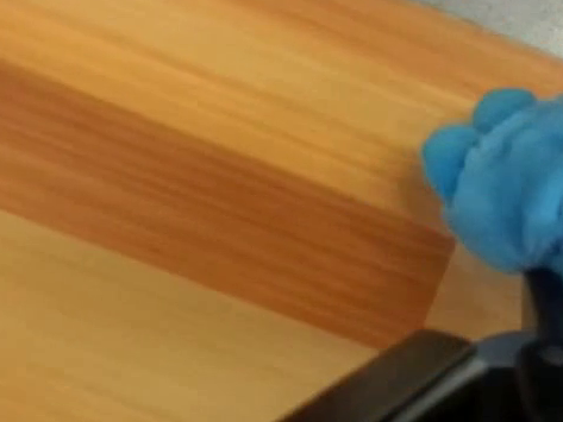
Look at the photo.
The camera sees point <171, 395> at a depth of 8.3 inches.
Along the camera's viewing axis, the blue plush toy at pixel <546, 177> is 6.5 inches out.
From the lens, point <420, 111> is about 7.8 inches away.
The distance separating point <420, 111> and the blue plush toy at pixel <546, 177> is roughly 1.6 inches.
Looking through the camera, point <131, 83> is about 8.2 inches away.
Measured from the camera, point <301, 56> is 7.9 inches away.
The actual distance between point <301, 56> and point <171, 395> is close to 3.3 inches.
